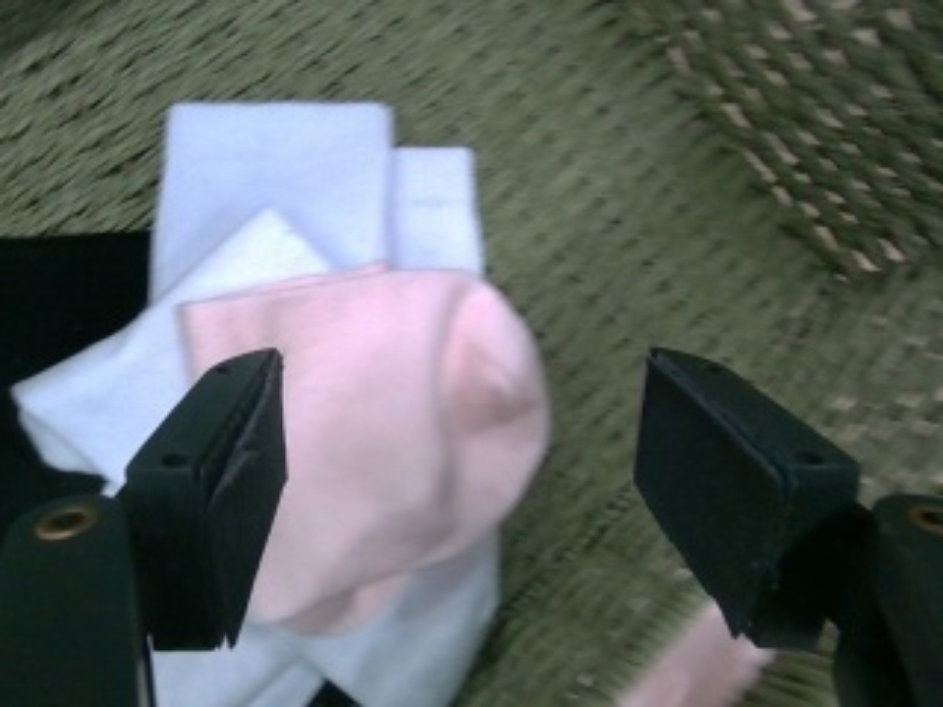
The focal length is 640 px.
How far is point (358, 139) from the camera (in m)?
0.20
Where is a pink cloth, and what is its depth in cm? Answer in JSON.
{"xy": [416, 396], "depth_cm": 16.7}
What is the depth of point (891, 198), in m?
0.21
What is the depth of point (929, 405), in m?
0.14
